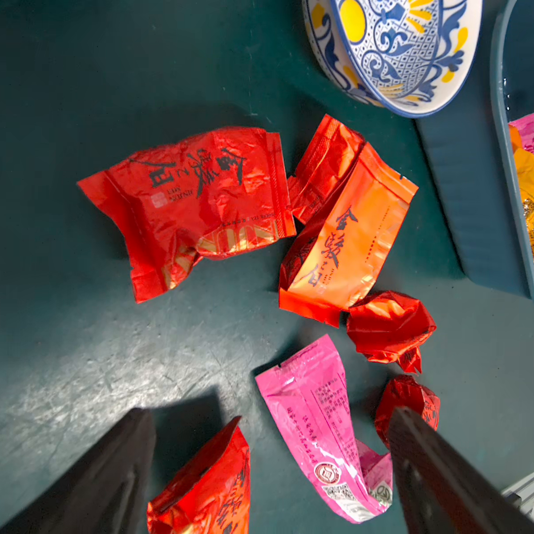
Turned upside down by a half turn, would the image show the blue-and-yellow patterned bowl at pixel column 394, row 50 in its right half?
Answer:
no
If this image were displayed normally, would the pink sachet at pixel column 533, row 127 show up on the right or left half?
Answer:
right
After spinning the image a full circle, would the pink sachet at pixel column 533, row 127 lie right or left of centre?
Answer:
right
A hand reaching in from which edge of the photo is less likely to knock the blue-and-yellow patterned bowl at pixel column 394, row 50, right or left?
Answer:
left
